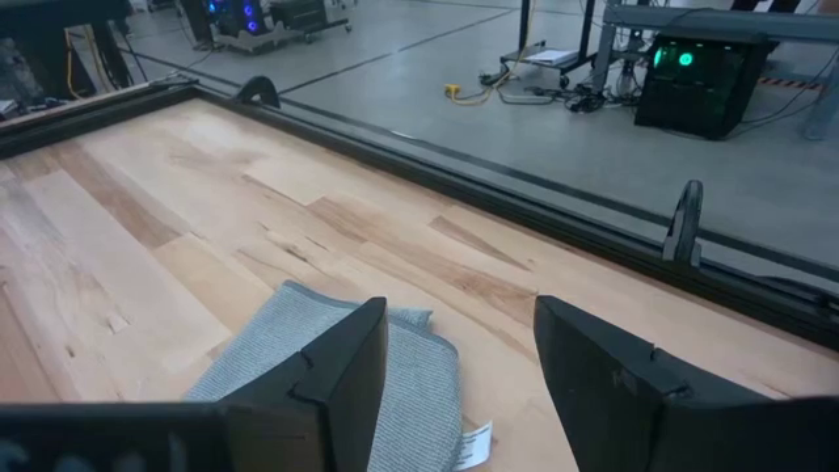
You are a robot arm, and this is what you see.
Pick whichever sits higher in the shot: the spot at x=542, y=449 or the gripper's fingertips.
the gripper's fingertips
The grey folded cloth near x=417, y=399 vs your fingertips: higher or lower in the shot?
lower
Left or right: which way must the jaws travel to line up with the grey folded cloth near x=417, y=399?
left
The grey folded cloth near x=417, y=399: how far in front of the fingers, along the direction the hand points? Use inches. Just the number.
3.7
